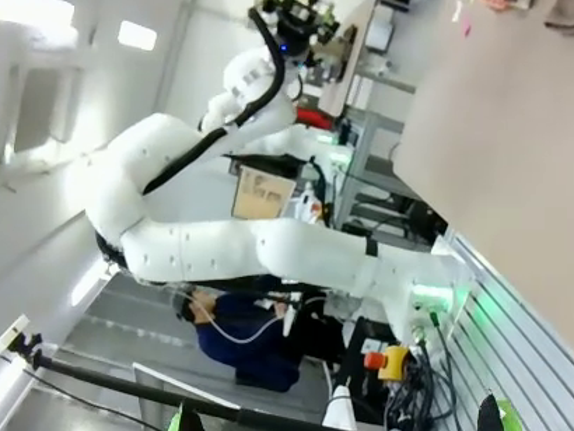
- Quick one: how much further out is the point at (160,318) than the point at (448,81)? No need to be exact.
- In this image, the point at (160,318) is behind the point at (448,81) by roughly 382 cm.
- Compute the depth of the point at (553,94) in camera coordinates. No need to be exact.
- The point at (553,94) has a depth from the camera of 51 cm.
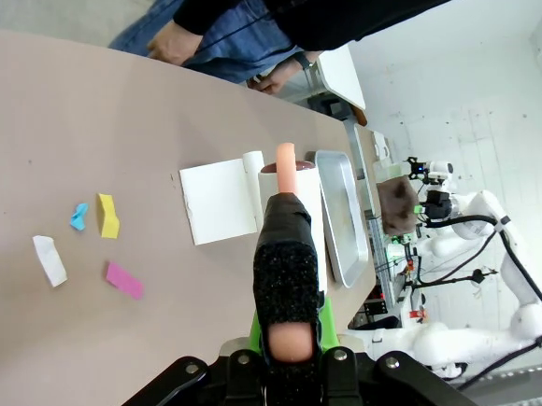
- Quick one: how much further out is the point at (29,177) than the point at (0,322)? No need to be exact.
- In this image, the point at (29,177) is behind the point at (0,322) by roughly 5 cm.
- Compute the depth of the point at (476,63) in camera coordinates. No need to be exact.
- The point at (476,63) has a depth from the camera of 296 cm.
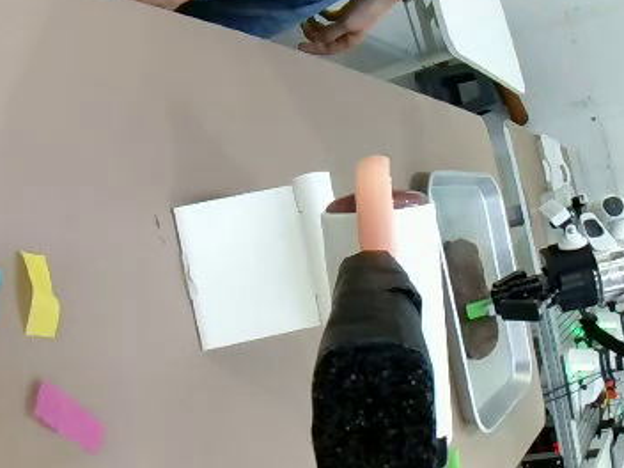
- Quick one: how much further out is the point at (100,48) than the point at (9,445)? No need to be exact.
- In this image, the point at (100,48) is behind the point at (9,445) by roughly 12 cm.
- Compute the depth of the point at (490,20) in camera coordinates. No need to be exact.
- The point at (490,20) has a depth from the camera of 145 cm.
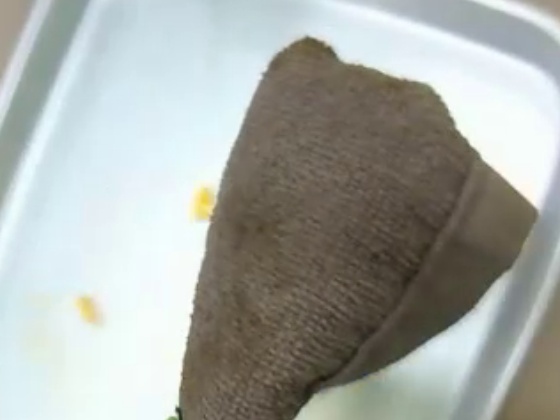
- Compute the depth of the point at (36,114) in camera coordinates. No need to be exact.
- The point at (36,114) has a depth from the camera of 35 cm.
